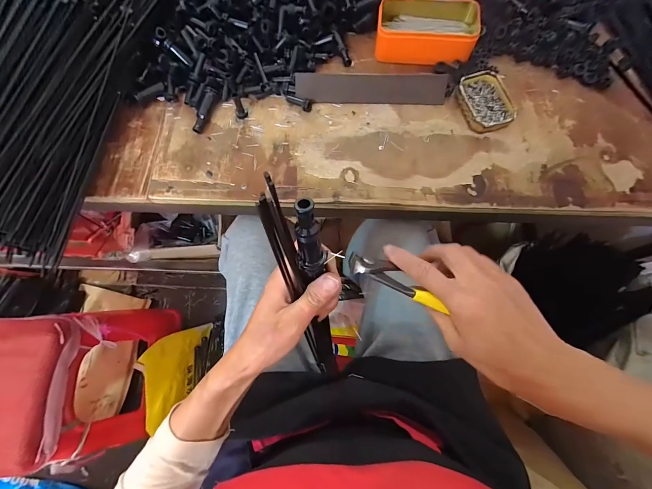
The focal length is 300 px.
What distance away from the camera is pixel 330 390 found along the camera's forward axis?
443mm

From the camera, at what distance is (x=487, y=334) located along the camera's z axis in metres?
0.236

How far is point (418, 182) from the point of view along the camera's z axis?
0.415 meters

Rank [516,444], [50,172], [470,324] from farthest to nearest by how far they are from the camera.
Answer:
[516,444], [50,172], [470,324]

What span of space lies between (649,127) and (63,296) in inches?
59.81

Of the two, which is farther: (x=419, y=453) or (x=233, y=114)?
(x=233, y=114)

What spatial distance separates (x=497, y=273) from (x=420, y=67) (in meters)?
0.363

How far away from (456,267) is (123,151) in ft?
1.528

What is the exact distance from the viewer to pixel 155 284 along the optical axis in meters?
1.125

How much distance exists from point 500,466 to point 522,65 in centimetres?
56.8

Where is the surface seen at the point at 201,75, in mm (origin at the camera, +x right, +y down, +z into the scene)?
(-181, -246, 442)

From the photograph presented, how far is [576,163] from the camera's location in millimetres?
406

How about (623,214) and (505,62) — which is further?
(505,62)

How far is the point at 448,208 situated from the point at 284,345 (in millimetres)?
281

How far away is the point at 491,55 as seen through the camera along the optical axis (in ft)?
1.496

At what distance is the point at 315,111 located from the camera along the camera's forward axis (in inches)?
17.68

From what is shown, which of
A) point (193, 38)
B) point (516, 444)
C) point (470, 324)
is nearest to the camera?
point (470, 324)

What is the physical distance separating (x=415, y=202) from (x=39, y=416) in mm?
801

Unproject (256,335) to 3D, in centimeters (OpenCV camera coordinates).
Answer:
(-6.1, 7.9, 26.4)

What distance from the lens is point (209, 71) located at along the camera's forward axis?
0.435 meters

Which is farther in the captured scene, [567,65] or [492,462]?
[567,65]

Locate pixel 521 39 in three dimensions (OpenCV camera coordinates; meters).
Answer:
(0.292, -0.305, 0.452)

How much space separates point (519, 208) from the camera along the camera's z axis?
0.396 metres
